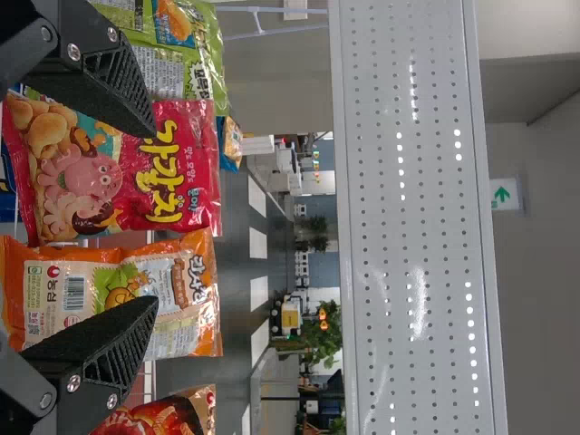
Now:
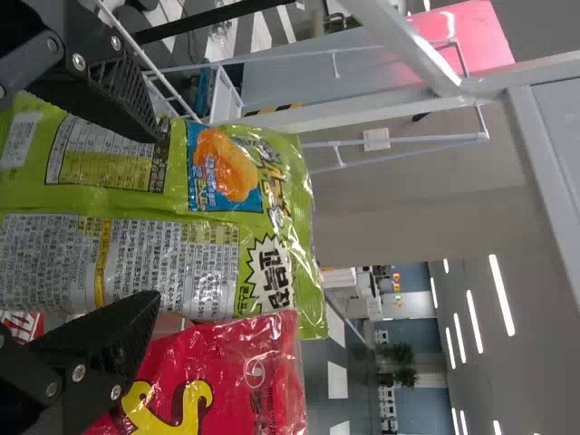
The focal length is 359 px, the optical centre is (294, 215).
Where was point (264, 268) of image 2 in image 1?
[196, 78]
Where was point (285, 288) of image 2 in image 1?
[207, 89]
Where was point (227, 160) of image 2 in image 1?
[174, 17]
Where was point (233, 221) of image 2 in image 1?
[180, 51]
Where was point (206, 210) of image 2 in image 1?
[165, 44]
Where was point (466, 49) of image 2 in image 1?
out of view
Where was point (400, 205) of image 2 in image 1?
[311, 76]
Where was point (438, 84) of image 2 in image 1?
out of view
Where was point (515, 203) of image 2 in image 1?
hidden
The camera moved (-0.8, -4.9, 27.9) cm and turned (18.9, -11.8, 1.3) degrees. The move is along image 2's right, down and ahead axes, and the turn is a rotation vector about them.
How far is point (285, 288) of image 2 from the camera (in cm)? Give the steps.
In image 1: (207, 89)
Lens distortion: small
Corrected for the turn = (207, 89) rotated by (-18.9, 11.8, -1.3) degrees = (285, 215)
Shift in y = 215 - 288 = -73 px
Pixels from centre = 215 - 215 = 0 px
Depth = (focal length * move down - pixels from centre * move ahead) / shift = (359 * (-4.9) - 0 * 27.9) / (-73) = (-1759.1 - 0) / (-73) = -1759.1 / (-73) = 24.1 cm
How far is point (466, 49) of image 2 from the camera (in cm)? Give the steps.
In image 1: out of view, so can't triangulate
Depth: about 185.4 cm
